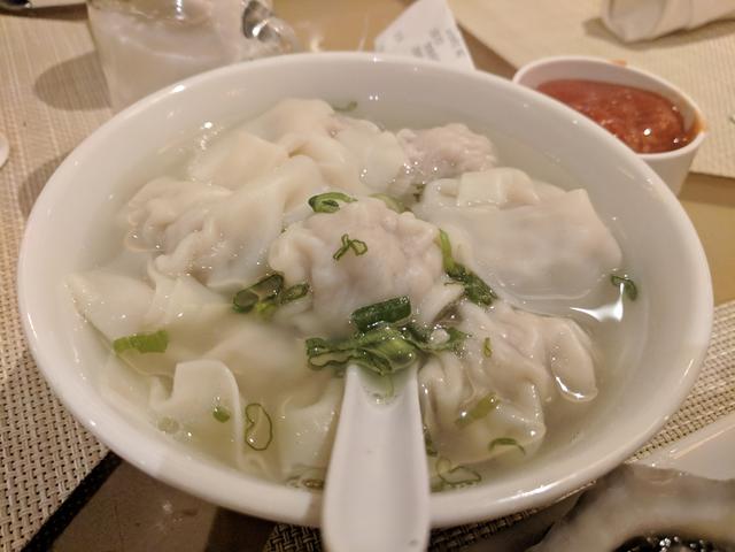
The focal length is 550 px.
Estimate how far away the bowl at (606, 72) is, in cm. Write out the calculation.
Edge pixels: (521, 67), (685, 181)
True size ≈ 9.3 cm
Size in pixels = √((685 - 521)² + (181 - 67)²) = 200 px
Depth = focal length · true size / size in pixels = 550 · 9.3 / 200 = 25.6 cm
